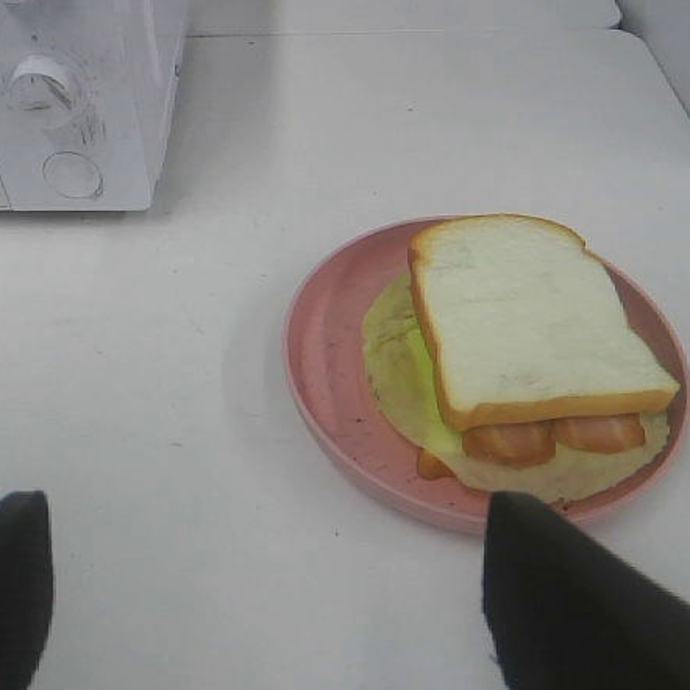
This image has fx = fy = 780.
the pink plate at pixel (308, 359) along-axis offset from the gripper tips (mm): 307
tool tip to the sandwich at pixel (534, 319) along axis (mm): 274
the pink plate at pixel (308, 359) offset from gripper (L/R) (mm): right by 29
